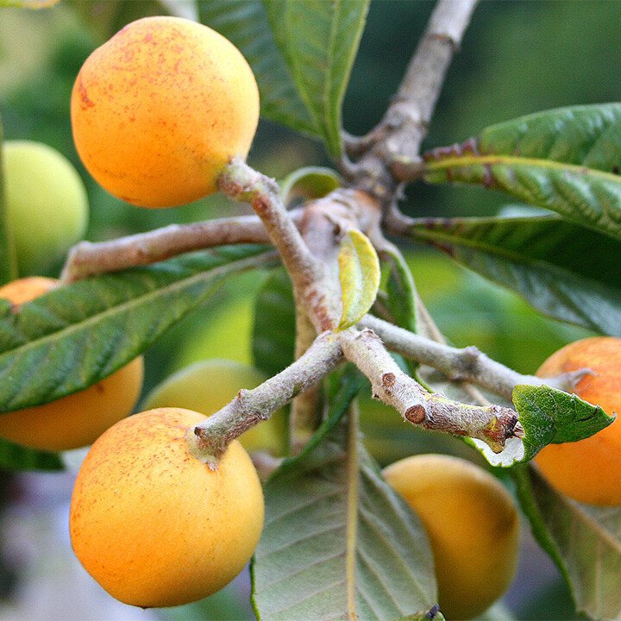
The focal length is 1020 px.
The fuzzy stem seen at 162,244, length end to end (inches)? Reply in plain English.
I'd say 2.3 inches.
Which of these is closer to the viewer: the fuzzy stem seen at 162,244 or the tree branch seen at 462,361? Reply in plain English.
The tree branch is nearer the lens.
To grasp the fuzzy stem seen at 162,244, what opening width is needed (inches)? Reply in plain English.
Looks like 0.3 inches.
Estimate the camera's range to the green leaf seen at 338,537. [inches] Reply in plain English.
Looks like 9.1 inches.
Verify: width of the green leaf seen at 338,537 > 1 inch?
Yes.
